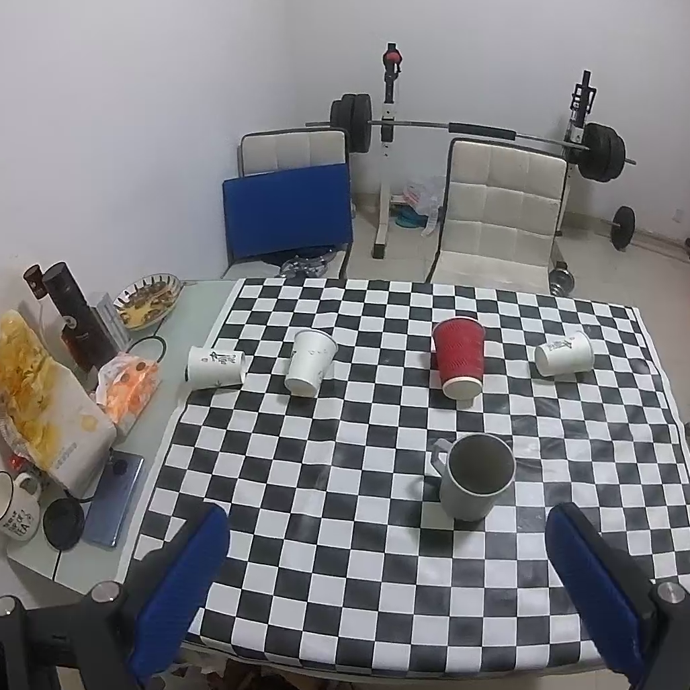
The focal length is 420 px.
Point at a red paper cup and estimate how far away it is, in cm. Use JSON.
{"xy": [457, 357], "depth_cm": 58.1}
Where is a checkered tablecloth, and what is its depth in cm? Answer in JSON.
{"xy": [354, 577], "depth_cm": 45.0}
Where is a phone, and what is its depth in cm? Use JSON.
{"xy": [112, 500], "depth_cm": 48.9}
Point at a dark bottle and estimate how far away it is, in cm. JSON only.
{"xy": [76, 315], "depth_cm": 50.3}
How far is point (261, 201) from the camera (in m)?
1.216
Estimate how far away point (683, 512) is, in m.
0.482
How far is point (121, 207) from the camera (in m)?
0.698
